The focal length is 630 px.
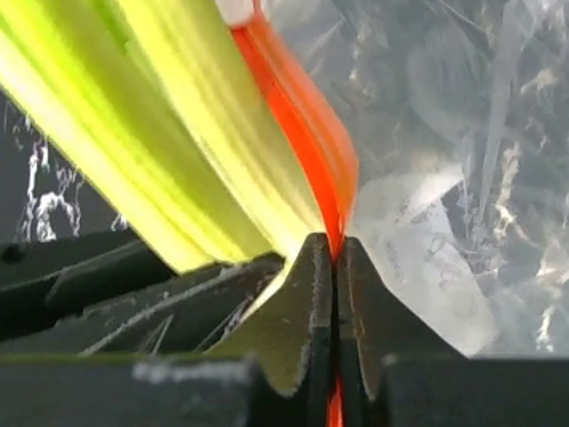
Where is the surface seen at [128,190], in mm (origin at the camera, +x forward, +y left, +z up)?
(174, 42, 7)

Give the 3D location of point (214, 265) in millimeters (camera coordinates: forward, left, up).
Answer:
(197, 21, -16)

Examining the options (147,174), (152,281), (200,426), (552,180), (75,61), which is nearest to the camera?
(200,426)

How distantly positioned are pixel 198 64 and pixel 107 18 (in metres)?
0.02

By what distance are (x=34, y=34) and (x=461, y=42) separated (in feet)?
0.85

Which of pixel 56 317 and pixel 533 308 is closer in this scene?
pixel 56 317

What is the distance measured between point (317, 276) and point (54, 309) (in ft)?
0.45

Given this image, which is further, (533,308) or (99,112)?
(533,308)

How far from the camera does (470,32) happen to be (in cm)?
33.9

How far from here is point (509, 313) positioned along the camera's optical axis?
0.34 metres

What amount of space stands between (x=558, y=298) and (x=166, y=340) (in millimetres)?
226

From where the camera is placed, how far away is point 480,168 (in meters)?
0.33

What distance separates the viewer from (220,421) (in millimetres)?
35

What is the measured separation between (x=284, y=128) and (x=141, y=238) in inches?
2.94

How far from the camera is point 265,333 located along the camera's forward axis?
89mm

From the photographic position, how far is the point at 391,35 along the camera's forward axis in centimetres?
34.0

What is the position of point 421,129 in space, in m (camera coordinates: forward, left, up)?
(0.331, -0.074, 0.045)

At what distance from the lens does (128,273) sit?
215 millimetres

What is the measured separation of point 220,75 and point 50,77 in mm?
39

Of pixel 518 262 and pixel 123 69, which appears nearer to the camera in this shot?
pixel 123 69

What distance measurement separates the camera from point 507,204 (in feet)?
1.09

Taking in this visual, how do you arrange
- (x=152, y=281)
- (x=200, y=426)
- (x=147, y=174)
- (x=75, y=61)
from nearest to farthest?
1. (x=200, y=426)
2. (x=75, y=61)
3. (x=147, y=174)
4. (x=152, y=281)

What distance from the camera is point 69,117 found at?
0.505 ft
